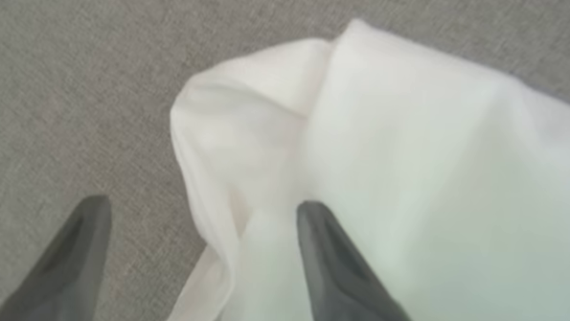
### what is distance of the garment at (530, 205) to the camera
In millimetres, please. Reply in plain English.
The depth of the garment at (530, 205) is 146 millimetres.

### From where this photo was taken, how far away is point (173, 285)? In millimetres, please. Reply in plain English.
Point (173, 285) has a depth from the camera of 165 millimetres.

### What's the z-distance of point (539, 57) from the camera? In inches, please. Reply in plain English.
From where the picture was taken, point (539, 57) is about 6.3 inches away.

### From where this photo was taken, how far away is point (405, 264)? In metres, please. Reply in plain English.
In this image, the depth of point (405, 264) is roughly 0.148 metres.

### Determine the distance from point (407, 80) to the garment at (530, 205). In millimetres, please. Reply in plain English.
As the crow flies, point (407, 80) to the garment at (530, 205) is 48 millimetres.

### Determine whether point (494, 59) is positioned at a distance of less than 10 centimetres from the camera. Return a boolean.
false

